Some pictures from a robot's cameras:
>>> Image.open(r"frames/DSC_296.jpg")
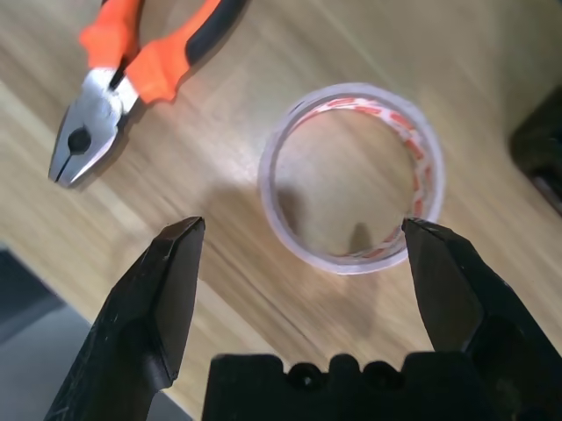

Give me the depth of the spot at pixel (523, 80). That's 0.180 m.
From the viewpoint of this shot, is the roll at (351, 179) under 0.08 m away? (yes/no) no
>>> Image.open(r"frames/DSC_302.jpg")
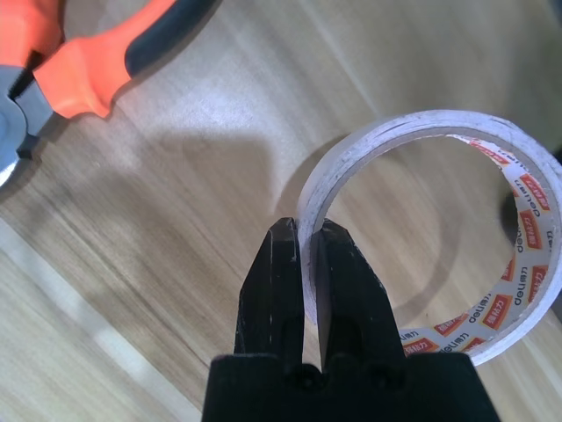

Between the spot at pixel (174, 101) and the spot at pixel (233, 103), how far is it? Estimated: 0.022 m.
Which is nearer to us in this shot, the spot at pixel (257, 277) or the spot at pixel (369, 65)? The spot at pixel (257, 277) is the nearer one.
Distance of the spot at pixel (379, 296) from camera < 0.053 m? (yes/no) no
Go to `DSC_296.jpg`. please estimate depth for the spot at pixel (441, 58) It's about 0.175 m away.
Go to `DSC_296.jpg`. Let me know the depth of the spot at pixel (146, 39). The depth is 0.164 m.
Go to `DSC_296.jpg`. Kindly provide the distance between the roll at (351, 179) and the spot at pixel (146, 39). Roughly 0.120 m.
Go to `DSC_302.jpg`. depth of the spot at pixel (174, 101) It's about 0.130 m away.
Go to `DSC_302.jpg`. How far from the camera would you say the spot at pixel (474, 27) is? Close to 0.152 m.
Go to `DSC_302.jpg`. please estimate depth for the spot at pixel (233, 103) I'd say 0.134 m.
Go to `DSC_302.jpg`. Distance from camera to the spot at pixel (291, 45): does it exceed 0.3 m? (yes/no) no
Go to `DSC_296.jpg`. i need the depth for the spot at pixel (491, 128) Roughly 0.179 m from the viewpoint.
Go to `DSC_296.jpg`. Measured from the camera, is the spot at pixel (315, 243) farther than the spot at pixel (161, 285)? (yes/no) yes
